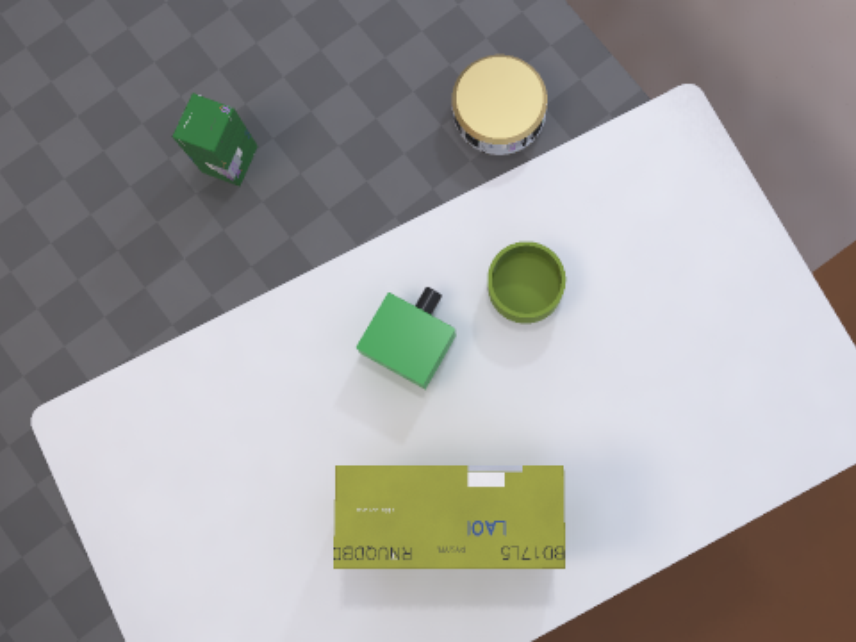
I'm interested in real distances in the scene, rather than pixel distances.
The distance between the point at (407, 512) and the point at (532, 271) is 258 mm.
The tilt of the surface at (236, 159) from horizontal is 90°.
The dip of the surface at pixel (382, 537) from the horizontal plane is 0°.
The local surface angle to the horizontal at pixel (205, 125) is 0°.
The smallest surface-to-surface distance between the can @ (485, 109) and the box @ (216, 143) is 180 mm.
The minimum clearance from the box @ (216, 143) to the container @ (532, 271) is 240 mm.
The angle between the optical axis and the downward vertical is 11°.
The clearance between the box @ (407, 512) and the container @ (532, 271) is 129 mm.
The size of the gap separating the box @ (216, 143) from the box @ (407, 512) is 279 mm.
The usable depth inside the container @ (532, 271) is 24 mm.
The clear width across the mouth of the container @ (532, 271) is 60 mm.
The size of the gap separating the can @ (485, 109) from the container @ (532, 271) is 90 mm.
